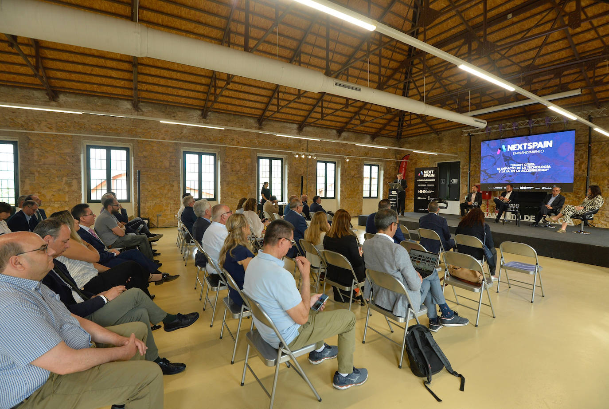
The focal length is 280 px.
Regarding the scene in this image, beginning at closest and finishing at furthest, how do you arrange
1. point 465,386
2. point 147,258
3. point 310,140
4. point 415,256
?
point 465,386 → point 415,256 → point 147,258 → point 310,140

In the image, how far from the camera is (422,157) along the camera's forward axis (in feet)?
52.2

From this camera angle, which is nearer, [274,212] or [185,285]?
[185,285]

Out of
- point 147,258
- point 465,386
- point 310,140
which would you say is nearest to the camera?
point 465,386

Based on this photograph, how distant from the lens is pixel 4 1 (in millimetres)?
3562

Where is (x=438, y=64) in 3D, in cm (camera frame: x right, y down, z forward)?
(523, -548, 1077)

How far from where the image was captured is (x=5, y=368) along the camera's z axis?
1.19 metres

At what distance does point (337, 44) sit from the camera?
9.34m

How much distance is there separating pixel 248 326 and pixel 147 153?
9.67m

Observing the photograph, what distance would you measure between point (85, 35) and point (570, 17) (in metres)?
10.1

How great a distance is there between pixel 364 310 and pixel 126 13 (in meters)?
8.69

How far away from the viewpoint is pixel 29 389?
1.26 meters

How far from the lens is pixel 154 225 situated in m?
10.8

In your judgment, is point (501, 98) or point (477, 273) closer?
point (477, 273)

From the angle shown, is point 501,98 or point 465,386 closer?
point 465,386

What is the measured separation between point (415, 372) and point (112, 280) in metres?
3.08

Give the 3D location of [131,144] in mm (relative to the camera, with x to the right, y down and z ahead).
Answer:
(-6447, -2220, 10281)

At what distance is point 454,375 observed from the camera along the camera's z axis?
2326mm

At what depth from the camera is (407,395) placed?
211 cm

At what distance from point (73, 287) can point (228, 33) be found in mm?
7761

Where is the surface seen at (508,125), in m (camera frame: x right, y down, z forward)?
(8.96, -3.46, 12.15)

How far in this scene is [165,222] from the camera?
1103 centimetres

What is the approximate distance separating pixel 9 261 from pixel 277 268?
135 centimetres
